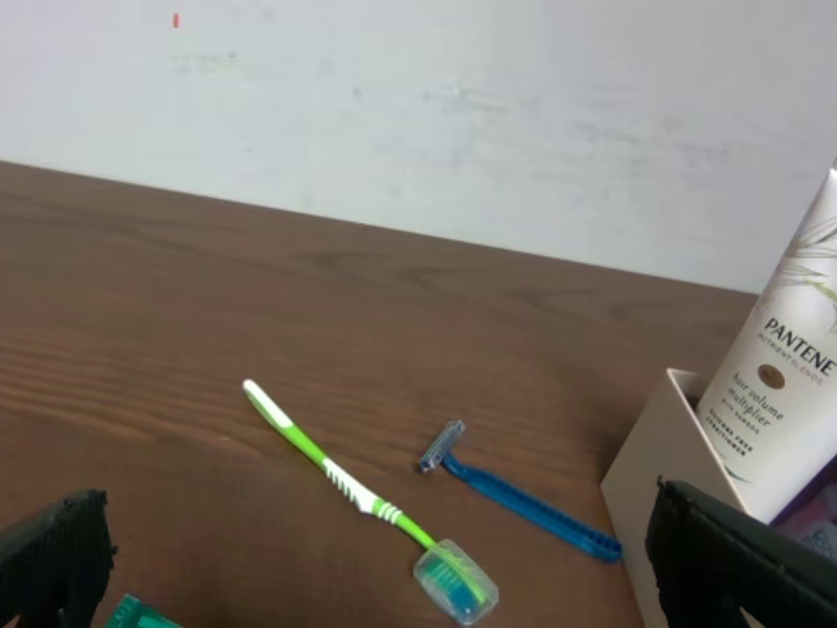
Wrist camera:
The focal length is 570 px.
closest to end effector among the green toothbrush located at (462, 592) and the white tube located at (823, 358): green toothbrush
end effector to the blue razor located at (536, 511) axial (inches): 6.4
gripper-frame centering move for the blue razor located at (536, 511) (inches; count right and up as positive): 3.7, -6.5
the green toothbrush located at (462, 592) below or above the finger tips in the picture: below
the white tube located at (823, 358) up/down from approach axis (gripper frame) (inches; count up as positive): -1.7
